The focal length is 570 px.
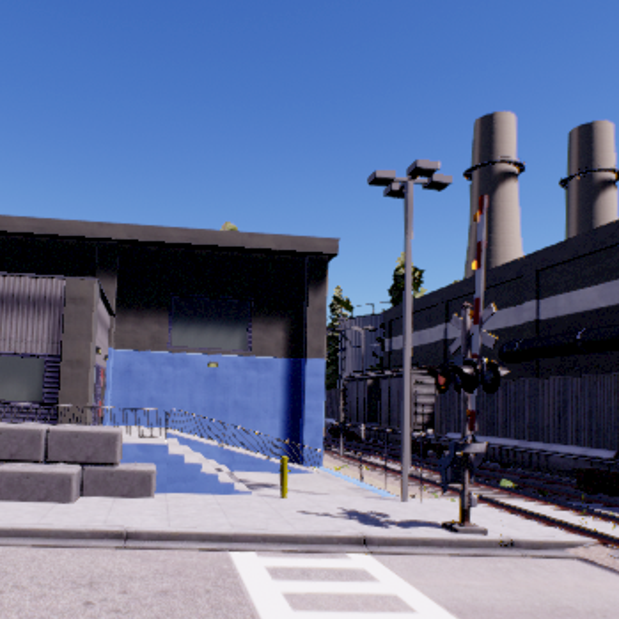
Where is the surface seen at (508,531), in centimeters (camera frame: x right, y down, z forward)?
(447, 521, 1384)

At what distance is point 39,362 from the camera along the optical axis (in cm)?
1680

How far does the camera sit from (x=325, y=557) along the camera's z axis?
11016 mm

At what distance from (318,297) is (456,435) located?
9.11 meters

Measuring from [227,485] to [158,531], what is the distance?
5.25m

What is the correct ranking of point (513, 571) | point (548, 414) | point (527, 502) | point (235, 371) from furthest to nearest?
1. point (235, 371)
2. point (548, 414)
3. point (527, 502)
4. point (513, 571)

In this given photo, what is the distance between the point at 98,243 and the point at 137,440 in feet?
40.1

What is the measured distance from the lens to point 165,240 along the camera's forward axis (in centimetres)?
2568

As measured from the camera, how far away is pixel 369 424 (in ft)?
122

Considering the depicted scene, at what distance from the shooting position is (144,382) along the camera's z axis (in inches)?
998

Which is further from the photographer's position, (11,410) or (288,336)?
(288,336)

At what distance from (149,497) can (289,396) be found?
13097 millimetres

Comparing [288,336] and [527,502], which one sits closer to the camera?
[527,502]

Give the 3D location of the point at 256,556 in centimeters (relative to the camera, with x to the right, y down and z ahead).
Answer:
(-106, 482, 1068)

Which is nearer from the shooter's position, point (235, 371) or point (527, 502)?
point (527, 502)

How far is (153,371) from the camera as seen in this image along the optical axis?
25547 mm

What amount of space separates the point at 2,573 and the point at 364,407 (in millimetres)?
31438

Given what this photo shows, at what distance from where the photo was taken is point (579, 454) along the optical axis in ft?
66.6

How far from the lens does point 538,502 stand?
18522 millimetres

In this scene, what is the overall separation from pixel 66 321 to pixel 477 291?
38.7ft

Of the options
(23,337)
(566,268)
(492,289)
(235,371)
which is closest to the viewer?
(23,337)

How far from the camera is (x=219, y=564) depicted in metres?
9.85

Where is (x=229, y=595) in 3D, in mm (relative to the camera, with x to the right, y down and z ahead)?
(-1236, 4408, 8322)
